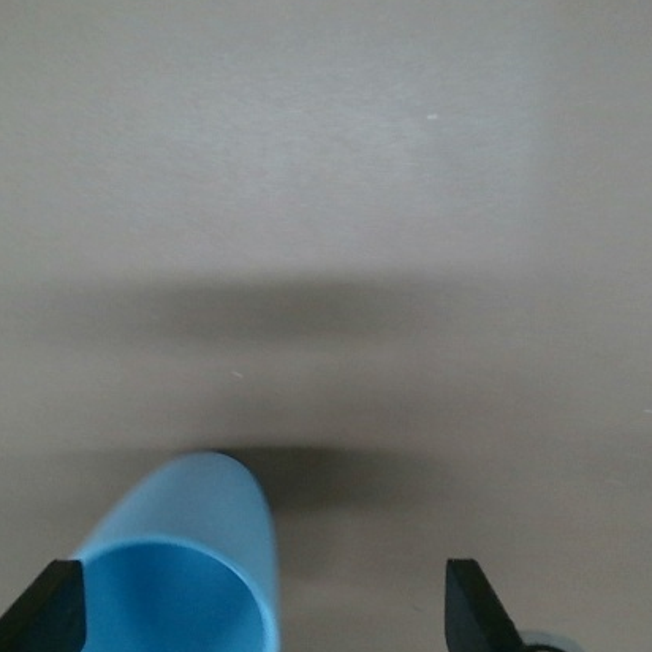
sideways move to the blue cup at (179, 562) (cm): left: 5.1
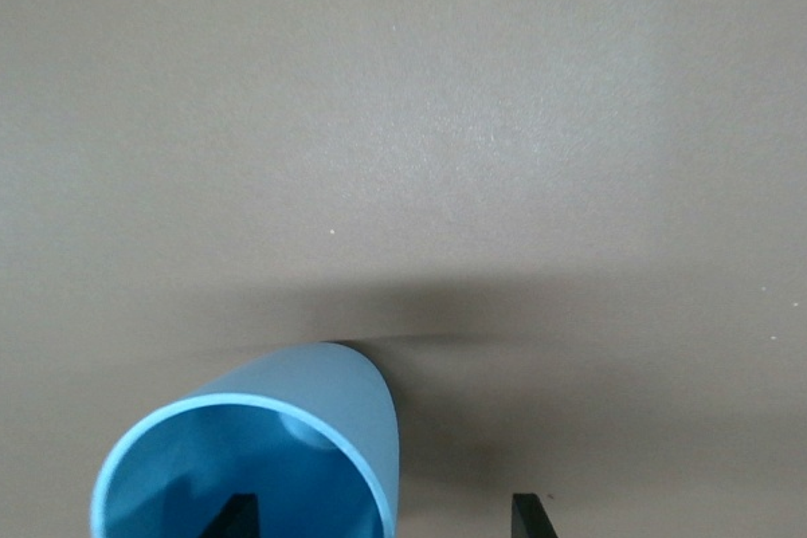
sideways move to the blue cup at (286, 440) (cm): left: 4.8
